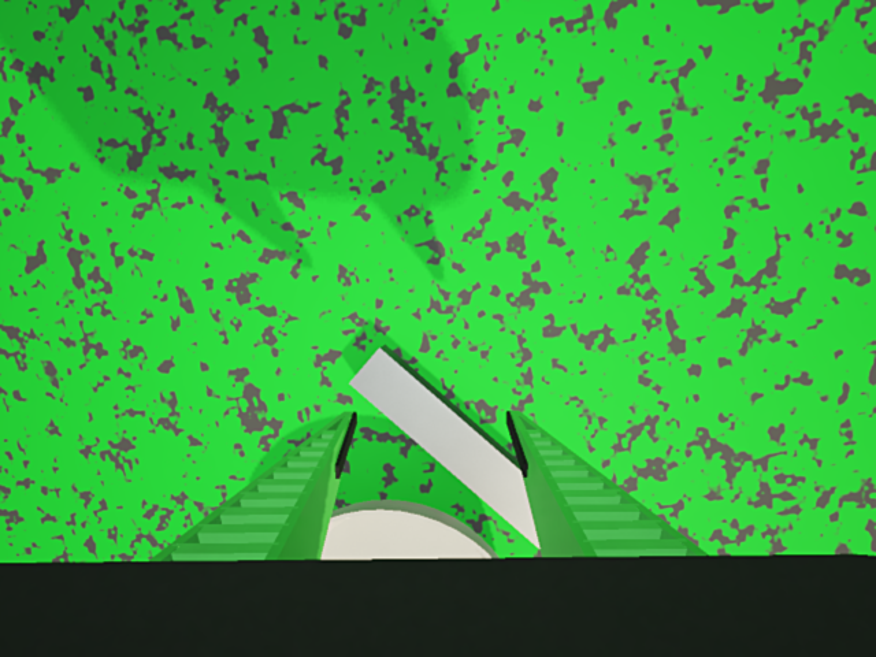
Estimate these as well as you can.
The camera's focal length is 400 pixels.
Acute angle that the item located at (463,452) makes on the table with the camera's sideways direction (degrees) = 41
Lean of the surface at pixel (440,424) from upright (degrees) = 90
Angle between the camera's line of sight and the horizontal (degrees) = 82
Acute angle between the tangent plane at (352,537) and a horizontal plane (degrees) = 0
